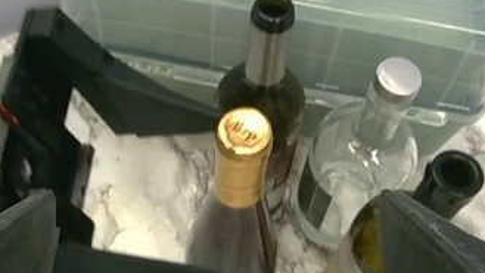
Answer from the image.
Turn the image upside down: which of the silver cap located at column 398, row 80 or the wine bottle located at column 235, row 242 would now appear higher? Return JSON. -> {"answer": "the wine bottle"}
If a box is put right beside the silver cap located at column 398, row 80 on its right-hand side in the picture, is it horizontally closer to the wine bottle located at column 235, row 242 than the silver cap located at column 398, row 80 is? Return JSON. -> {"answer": "no"}
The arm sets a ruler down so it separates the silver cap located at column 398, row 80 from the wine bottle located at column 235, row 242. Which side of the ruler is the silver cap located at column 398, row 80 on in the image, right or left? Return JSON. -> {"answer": "right"}
